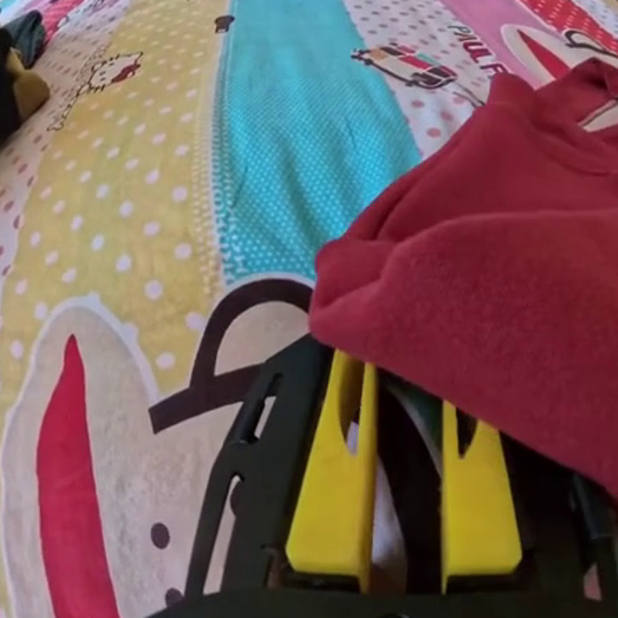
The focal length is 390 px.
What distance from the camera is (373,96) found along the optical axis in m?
0.268

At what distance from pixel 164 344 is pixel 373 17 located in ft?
1.312

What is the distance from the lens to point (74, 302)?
0.194 metres

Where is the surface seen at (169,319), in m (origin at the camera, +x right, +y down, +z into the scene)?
(-0.066, 0.004, 0.182)

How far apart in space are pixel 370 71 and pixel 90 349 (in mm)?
285

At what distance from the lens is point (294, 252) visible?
0.194m

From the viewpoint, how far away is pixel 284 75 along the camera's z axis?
28.6 cm

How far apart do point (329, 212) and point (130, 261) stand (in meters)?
0.108

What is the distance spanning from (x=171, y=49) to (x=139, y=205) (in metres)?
0.221

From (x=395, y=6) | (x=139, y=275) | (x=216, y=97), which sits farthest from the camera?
(x=395, y=6)

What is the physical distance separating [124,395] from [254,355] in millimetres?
62

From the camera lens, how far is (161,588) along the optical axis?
12.5cm

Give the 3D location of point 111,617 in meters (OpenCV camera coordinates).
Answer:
(-0.087, 0.116, 0.120)

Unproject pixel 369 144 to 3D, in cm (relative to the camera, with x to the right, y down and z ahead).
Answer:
(3.4, -10.4, 23.5)

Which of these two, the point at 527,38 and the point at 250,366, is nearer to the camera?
the point at 250,366

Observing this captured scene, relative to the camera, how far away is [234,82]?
283 millimetres

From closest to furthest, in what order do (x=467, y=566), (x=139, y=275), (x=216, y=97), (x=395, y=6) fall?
(x=467, y=566)
(x=139, y=275)
(x=216, y=97)
(x=395, y=6)

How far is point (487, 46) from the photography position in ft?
1.101

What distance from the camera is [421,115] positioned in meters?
0.254

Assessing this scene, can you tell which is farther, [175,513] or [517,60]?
[517,60]

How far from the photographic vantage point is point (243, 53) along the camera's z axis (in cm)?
31.2

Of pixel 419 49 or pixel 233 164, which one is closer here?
pixel 233 164

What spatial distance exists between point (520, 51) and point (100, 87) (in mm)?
417
